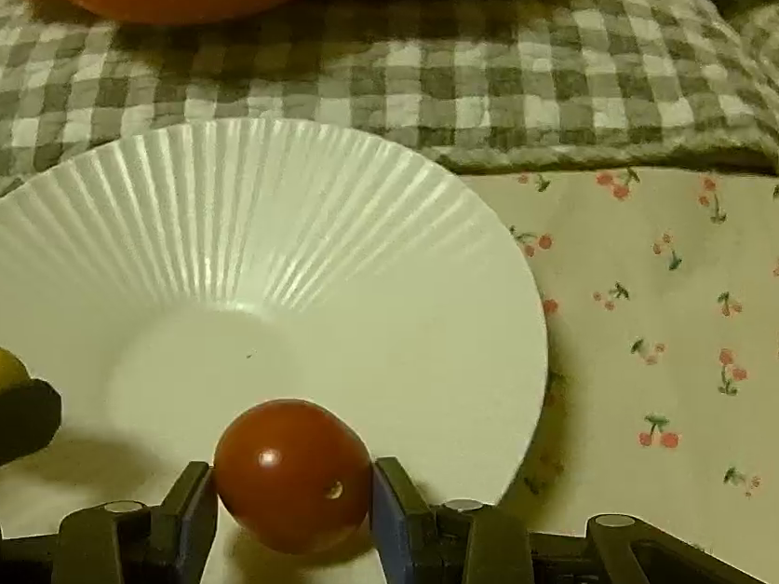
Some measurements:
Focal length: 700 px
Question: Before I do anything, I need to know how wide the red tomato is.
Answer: 3.2 cm

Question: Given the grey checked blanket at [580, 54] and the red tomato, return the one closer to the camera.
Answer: the red tomato

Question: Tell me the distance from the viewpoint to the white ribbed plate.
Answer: 25.4 cm

